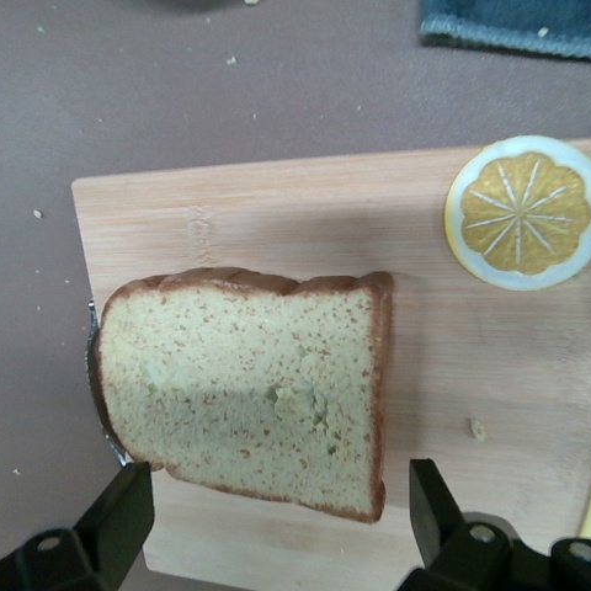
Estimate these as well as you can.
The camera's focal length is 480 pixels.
Query: How much should the claw move across and up or down to aim at the cutting board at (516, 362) (cm)?
Result: I'd say 9.6 cm right and 2.8 cm up.
Query: How far does the camera sit from the lemon slice (cm)?
Result: Its depth is about 18.0 cm.
Query: How far must the end effector travel sideways and vertically to aim directly at the lemon slice (cm)?
Result: Translate 9.2 cm right and 9.0 cm up.
Query: What's the depth of the cutting board in this frame (cm)?
Result: Depth: 19.9 cm.
